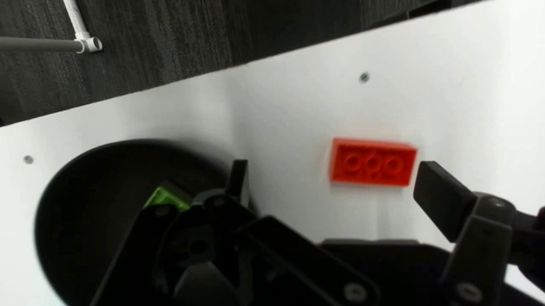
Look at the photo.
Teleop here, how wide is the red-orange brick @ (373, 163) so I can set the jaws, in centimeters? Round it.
4 centimeters
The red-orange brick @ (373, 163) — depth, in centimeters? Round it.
26 centimeters
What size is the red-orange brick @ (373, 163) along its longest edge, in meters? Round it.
0.07 meters
